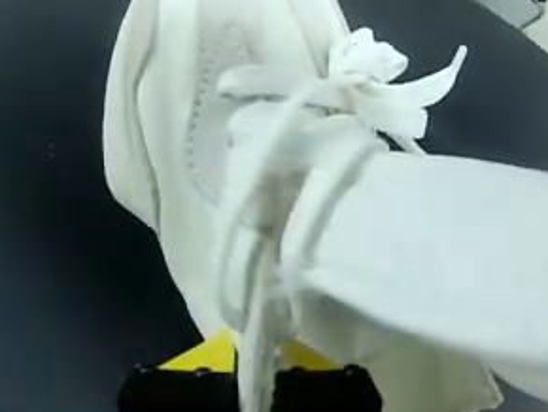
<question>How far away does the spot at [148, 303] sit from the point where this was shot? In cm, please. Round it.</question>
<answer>22 centimetres</answer>
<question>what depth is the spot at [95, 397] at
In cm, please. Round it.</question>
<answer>22 centimetres</answer>
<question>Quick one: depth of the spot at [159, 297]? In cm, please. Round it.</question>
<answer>22 centimetres</answer>
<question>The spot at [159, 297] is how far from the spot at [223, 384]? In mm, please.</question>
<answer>145 millimetres</answer>
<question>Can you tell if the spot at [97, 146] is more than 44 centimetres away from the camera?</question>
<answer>No</answer>
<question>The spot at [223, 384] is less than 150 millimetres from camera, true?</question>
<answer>Yes</answer>
